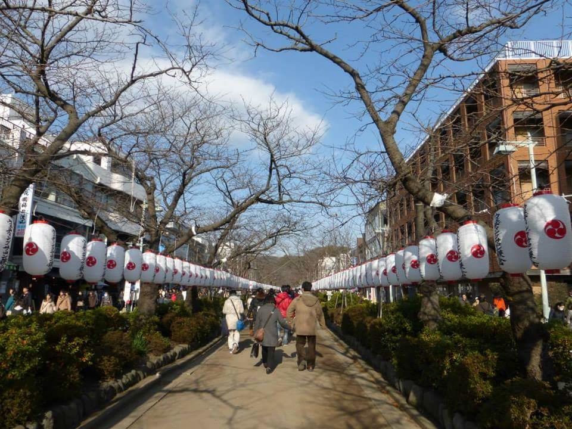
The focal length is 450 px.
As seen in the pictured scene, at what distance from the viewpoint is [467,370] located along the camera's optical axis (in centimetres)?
550

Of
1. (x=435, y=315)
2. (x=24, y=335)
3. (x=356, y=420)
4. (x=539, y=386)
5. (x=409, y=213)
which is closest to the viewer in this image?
(x=539, y=386)

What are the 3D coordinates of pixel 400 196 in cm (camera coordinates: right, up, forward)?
(455, 70, 1773)

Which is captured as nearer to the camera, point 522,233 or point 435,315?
point 522,233

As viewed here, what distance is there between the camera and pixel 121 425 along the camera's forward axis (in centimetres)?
615

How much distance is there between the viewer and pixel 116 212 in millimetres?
15078

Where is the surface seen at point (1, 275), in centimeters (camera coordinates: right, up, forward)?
(-1567, -336, 2464)

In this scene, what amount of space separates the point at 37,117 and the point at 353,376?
28.1ft

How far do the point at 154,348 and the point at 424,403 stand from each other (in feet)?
21.4

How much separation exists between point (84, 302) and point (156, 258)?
19.7m

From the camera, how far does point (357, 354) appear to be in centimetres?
1348

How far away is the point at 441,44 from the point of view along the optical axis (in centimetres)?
629

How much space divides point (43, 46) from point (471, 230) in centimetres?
823

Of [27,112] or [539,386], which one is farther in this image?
[27,112]

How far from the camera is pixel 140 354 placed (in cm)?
955

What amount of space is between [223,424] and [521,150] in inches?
839

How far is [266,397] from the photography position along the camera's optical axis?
25.3 ft

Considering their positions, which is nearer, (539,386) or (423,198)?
(539,386)

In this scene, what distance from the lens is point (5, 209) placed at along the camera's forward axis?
6301mm

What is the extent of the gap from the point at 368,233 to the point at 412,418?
79.2 feet

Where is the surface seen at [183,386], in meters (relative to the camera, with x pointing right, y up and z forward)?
(-1.99, -3.33, 8.64)

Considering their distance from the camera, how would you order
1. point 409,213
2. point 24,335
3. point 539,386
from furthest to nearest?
point 409,213, point 24,335, point 539,386

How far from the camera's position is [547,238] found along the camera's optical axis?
5008 millimetres
